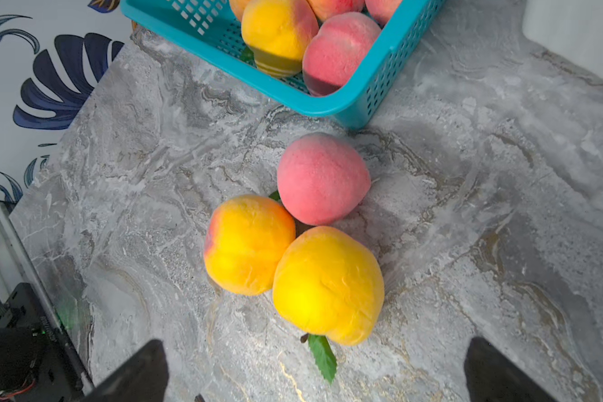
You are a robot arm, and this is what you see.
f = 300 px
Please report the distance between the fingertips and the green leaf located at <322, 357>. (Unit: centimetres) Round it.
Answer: Approximately 13 cm
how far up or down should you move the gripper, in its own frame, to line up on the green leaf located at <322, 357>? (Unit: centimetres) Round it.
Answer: Down 10 cm
